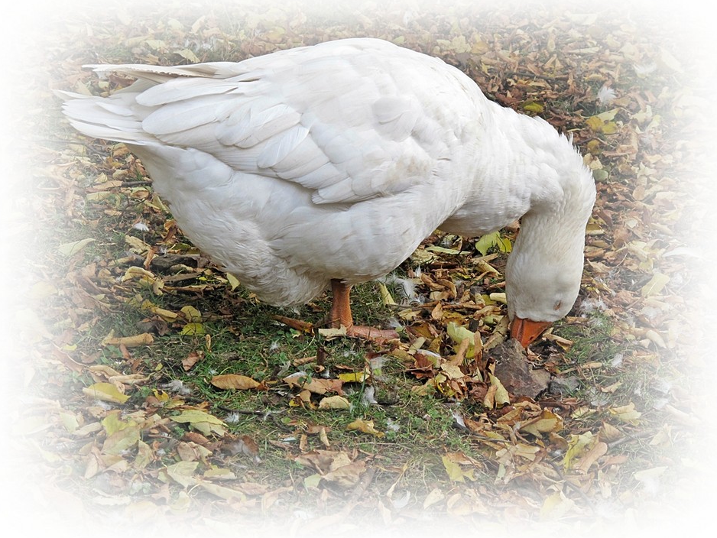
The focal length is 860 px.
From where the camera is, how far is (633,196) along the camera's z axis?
679cm

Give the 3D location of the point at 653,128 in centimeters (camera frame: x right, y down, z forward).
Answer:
(256, -123, 747)

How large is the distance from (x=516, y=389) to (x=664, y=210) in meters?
2.70

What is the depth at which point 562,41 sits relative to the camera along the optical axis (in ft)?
26.9

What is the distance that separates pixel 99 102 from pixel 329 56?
3.82 ft

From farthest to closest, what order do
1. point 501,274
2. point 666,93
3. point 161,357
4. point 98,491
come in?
point 666,93, point 501,274, point 161,357, point 98,491

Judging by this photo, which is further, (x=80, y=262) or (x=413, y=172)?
(x=80, y=262)

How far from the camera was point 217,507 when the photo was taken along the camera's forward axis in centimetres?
387

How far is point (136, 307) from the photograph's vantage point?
202 inches

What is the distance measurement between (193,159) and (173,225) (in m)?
1.96

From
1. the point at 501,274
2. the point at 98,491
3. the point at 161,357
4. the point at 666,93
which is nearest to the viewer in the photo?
the point at 98,491

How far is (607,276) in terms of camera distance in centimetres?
597

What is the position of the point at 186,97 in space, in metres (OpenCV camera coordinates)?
(-0.83, -0.82, 4.14)

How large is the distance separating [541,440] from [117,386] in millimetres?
2214

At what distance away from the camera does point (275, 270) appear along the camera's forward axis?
14.8 ft

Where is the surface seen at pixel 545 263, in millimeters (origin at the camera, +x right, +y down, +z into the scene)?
(1053, -32, 4850)

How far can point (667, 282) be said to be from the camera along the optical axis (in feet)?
19.4

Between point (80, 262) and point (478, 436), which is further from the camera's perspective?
point (80, 262)

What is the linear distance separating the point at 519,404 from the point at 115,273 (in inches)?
104

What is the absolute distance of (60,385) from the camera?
175 inches

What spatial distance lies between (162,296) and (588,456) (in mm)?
2645

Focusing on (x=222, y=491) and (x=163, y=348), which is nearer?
(x=222, y=491)

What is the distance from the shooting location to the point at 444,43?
799 cm
